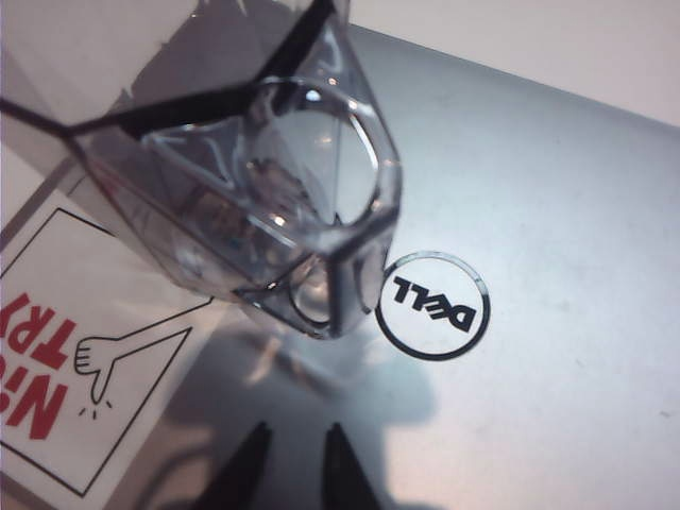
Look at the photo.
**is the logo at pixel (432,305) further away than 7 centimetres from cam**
yep

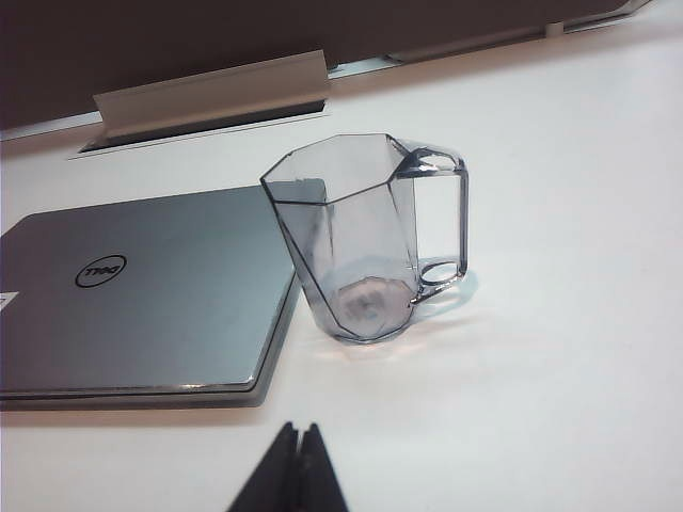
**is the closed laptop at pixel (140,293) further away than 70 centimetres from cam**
nope

